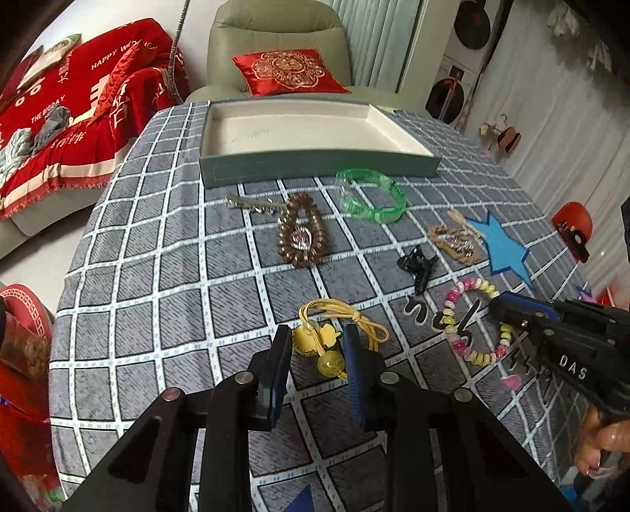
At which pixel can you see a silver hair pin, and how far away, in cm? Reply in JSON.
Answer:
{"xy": [251, 204], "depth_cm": 20.0}

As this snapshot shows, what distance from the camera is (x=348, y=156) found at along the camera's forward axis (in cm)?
23.0

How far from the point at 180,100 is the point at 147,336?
2.959ft

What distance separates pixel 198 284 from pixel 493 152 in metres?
2.54

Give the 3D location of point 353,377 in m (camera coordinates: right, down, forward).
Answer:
(0.013, 0.039, 0.082)

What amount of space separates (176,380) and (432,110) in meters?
2.02

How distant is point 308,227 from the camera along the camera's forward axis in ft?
0.65

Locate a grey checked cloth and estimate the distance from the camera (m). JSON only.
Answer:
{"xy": [157, 276], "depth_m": 0.151}

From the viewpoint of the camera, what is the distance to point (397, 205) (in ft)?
0.76

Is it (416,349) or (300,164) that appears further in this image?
(300,164)

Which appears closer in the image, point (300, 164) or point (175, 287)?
point (175, 287)

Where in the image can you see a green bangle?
[372, 195]

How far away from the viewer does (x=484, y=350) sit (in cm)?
15.2

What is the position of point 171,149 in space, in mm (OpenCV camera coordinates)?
(-194, -158, 250)

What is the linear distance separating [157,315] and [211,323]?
0.04m

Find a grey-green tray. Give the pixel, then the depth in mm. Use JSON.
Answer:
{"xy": [315, 167], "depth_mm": 232}

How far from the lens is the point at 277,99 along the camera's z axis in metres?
0.32

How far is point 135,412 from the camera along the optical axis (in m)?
0.10

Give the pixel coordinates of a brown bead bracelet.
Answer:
(301, 231)

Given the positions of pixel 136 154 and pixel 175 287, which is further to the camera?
pixel 136 154

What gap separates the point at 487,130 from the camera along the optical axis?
1.53 metres

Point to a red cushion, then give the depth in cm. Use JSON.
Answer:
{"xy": [288, 71], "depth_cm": 73.2}

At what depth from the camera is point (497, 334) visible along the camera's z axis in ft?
0.53
